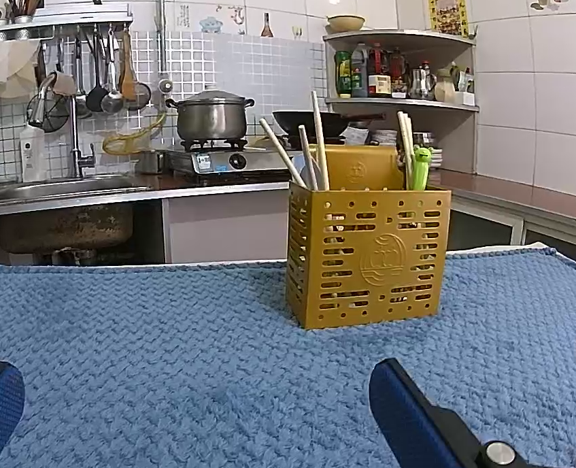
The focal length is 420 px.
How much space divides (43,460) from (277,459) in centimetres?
13.8

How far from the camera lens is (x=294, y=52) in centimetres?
185.6

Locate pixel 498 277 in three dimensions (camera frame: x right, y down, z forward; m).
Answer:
(0.296, 0.056, 0.530)

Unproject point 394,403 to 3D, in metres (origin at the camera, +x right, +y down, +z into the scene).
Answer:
(0.028, 0.041, 0.096)

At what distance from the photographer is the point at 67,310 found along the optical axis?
15.01 inches

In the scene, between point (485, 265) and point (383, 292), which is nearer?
point (383, 292)

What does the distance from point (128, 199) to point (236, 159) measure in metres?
0.369

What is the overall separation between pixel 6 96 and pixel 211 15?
92.0cm

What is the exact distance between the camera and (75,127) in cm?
132.2

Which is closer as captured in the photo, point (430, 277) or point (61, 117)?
point (430, 277)

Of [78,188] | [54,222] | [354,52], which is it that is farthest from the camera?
[354,52]

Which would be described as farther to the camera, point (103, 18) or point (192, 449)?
point (103, 18)

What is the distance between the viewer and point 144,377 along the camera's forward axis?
0.950 ft

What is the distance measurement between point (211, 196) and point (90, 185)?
418 mm

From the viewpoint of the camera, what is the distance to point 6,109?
1.290 m

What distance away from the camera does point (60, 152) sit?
1.404 m

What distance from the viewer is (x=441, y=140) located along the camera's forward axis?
1999mm

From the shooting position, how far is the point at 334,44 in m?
1.925

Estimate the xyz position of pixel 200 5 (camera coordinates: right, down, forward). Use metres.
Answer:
(-0.329, -0.983, 1.587)

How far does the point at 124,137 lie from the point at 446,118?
1.508 m

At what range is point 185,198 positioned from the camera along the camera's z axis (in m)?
1.178

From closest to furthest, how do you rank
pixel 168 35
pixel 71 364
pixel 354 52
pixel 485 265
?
pixel 71 364 < pixel 485 265 < pixel 168 35 < pixel 354 52

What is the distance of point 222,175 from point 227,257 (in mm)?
258
